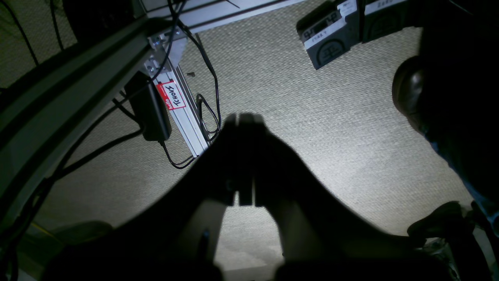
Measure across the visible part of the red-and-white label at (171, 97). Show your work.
Real size ~ 7.1 cm
Endpoints: (165, 83), (177, 108)
Apparent size = sqrt((177 - 165)**2 + (108 - 83)**2) = 28 px
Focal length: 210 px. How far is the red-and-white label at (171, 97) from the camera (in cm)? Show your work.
Distance = focal length * real size / apparent size = 210 * 7.1 / 28 = 53.2 cm
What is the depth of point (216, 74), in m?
0.592
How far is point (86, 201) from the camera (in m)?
1.001
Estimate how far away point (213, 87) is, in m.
0.619
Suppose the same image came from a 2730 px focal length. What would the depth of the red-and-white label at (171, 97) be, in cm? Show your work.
Distance = focal length * real size / apparent size = 2730 * 7.1 / 28 = 692.2 cm
